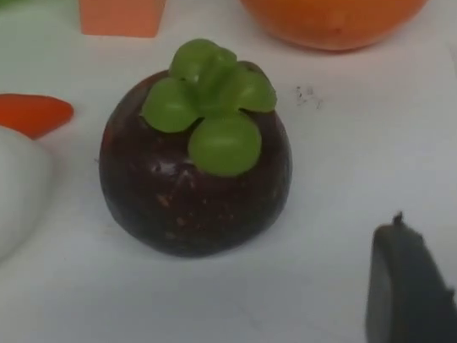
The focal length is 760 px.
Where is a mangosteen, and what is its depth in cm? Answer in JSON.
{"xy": [193, 156], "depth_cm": 22.4}
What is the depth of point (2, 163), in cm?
24.6
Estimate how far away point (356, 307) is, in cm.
24.1
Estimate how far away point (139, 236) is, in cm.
24.1
